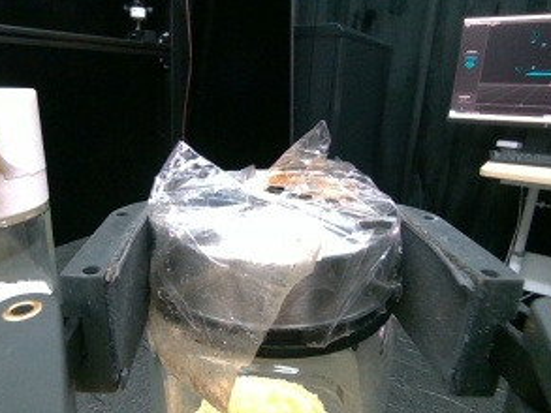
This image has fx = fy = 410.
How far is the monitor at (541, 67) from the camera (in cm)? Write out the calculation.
True span ≈ 35.6 cm
Endpoints: (541, 15), (541, 126)
Span in the image = 126 - 15 = 111 px
Distance from the camera = focal length · true span / span in the image = 410 · 35.6 / 111 = 131.5 cm
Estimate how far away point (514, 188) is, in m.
1.648
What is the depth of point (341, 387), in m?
0.070
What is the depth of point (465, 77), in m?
1.452
